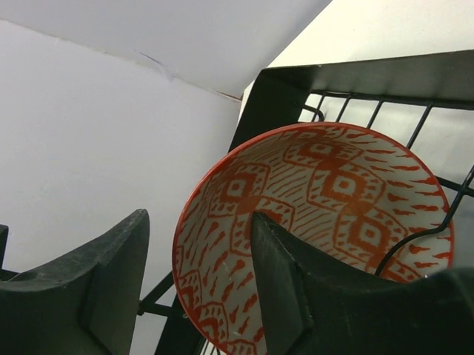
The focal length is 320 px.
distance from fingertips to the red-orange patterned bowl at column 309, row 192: 53 millimeters
